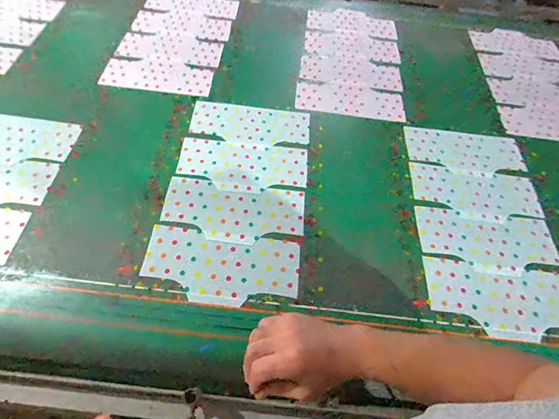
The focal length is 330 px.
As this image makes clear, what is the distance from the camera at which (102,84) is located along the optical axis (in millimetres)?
839

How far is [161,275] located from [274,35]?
2.601 ft

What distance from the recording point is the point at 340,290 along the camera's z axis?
25.08 inches

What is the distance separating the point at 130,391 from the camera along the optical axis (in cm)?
51.5

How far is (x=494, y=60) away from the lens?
1.023m

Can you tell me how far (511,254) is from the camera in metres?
0.720

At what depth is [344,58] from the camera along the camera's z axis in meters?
0.992

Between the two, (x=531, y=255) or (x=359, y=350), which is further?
(x=531, y=255)

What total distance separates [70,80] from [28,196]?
366 mm

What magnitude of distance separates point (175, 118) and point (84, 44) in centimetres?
40.6

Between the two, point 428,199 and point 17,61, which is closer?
point 428,199

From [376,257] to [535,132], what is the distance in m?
0.624

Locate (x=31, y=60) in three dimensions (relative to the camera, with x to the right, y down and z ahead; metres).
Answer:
(-0.682, -0.409, 0.852)

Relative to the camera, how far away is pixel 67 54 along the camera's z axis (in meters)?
0.872

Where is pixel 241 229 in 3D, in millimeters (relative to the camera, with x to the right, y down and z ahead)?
(-79, 38, 668)

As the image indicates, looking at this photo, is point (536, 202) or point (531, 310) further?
point (536, 202)

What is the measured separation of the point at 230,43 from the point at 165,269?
71.0 cm

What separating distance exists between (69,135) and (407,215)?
779 mm

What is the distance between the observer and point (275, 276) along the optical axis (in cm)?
62.8

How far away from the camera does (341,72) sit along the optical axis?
955 mm

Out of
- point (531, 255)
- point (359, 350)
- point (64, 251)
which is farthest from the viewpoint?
point (531, 255)

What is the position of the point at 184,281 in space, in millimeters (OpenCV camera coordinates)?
(-175, 128, 608)

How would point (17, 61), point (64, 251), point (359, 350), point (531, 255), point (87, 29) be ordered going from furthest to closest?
point (87, 29) > point (17, 61) > point (531, 255) > point (64, 251) > point (359, 350)
